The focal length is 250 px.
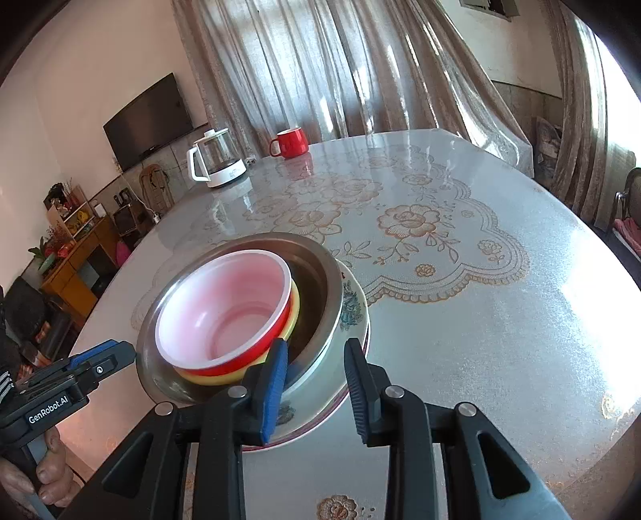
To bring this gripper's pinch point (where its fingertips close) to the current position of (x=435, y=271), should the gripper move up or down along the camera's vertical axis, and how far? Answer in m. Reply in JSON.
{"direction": "up", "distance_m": 0.046}

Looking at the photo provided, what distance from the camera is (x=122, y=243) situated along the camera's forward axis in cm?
210.3

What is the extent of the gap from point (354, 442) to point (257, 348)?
0.311 feet

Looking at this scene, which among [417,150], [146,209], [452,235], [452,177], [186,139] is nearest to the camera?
[452,235]

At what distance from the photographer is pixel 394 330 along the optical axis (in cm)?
19.9

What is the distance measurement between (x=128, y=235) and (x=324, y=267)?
279.5 centimetres

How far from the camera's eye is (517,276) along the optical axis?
196 mm

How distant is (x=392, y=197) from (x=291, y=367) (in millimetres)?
330

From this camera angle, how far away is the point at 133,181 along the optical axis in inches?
72.27

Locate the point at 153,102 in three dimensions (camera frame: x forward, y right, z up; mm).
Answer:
(1348, -1384, 1526)

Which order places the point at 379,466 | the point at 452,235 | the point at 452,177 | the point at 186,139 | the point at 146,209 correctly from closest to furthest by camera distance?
the point at 379,466 → the point at 452,235 → the point at 452,177 → the point at 186,139 → the point at 146,209

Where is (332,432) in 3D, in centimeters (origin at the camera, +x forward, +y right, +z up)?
(15.0, 1.2, -10.8)

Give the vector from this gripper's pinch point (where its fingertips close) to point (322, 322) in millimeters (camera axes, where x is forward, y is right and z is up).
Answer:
(10, 3, 12)

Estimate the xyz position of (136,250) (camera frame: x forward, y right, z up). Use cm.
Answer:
(52.6, -47.6, 7.9)

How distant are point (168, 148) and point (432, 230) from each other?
2320 millimetres

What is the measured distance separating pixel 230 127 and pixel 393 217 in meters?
1.841

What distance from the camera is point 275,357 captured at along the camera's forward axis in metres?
0.100

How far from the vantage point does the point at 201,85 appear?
1.266 m

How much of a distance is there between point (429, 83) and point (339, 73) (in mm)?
628

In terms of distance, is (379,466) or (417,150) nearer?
(379,466)

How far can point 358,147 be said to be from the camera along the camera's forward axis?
0.619 meters

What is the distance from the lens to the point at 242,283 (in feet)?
0.695

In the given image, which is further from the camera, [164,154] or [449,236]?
[164,154]

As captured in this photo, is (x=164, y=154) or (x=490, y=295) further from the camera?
(x=164, y=154)

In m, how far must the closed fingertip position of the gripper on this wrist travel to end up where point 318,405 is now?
0.037

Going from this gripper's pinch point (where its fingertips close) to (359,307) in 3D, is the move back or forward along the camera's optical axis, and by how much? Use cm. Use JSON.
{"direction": "forward", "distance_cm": 4.7}

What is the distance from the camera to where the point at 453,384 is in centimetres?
15.0
